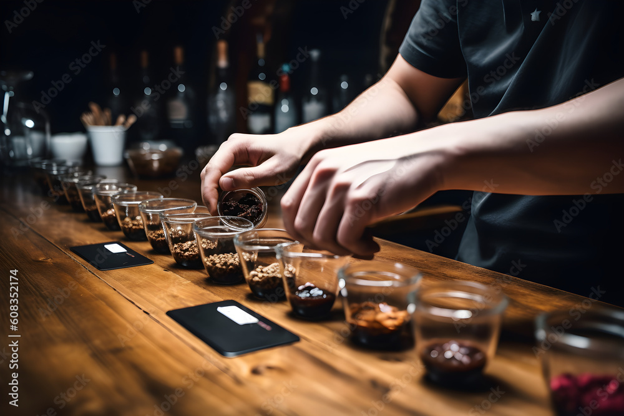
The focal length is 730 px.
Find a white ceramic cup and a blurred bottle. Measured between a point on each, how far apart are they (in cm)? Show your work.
White ceramic cup: at (107, 144), depth ≈ 168.1 cm
Blurred bottle: at (180, 105), depth ≈ 188.7 cm
Gap in the image plane ≈ 17.7 cm
Depth gap = 188.7 − 168.1 = 20.6 cm
Total distance = √(gap in the image plane² + depth gap²) = √(17.7² + 20.6²) = 27.2 cm
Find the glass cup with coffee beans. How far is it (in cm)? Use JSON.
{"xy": [221, 247], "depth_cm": 88.4}
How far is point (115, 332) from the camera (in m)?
0.78
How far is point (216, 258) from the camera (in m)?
0.88
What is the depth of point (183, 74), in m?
2.01
